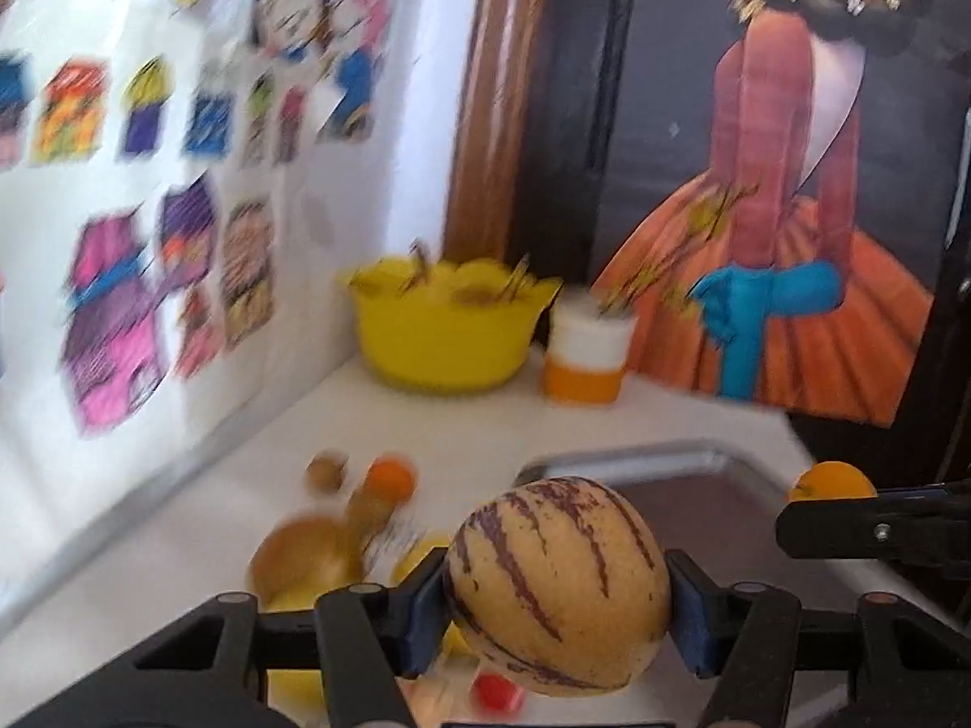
Relative to the metal tray located at (707,503), the yellow bowl located at (423,338) is on the left in the image.
With respect to the striped pepino melon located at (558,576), the metal tray located at (707,503) is positioned to the right in the frame.
The way the metal tray located at (707,503) must go, vertically in the frame, to land at the yellow bowl located at (423,338) is up.
In this shot, the vertical image direction of the yellow bowl located at (423,338) with respect to the striped pepino melon is up.
Camera depth of the striped pepino melon relative to the metal tray located at (707,503): closer.
the striped pepino melon is the destination; in depth from the camera, the yellow bowl located at (423,338) goes closer
